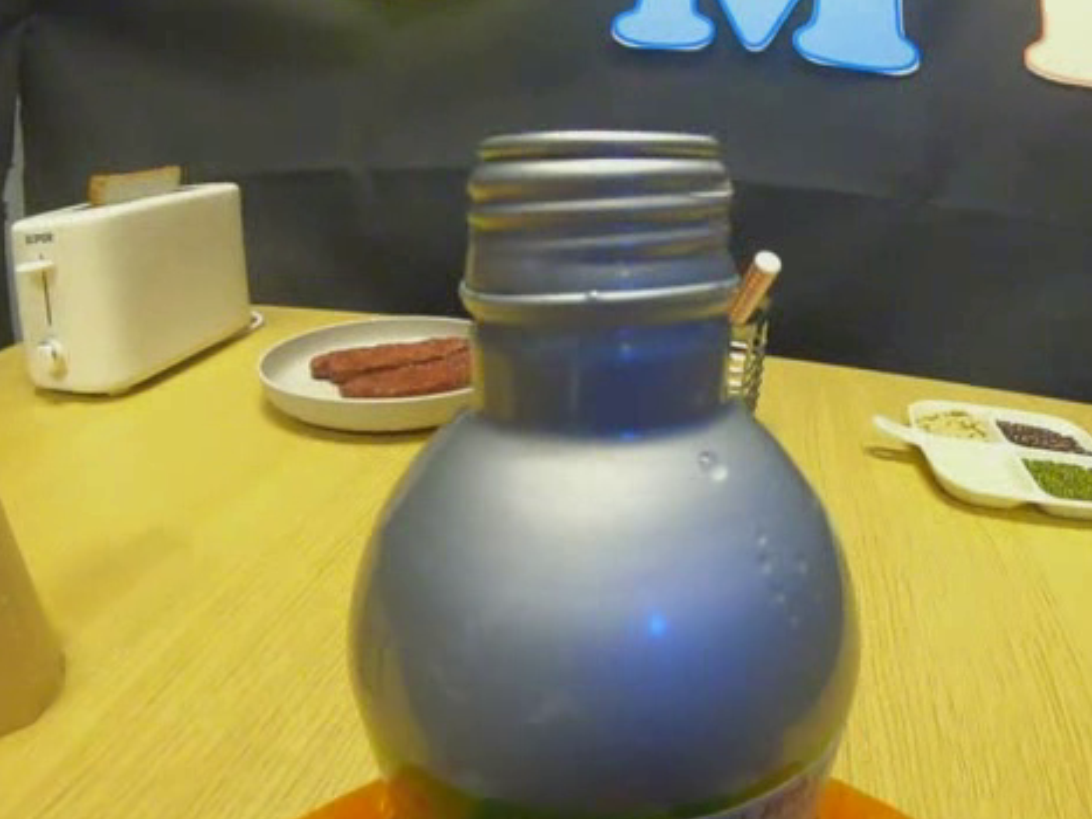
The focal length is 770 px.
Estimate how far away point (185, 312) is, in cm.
59.4
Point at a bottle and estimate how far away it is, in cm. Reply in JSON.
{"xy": [602, 632], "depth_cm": 7.0}
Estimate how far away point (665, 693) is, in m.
0.070
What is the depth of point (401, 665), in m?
0.077
